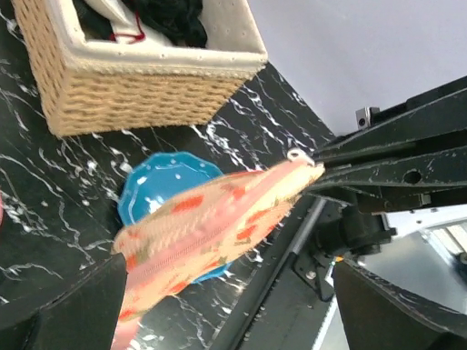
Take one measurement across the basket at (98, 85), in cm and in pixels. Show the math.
Actual span ≈ 30.6 cm
Edges: (31, 66), (263, 66)
Span in pixels = 263 − 31 = 232 px
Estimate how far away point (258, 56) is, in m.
0.456
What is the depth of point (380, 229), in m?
0.548
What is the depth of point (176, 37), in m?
0.535
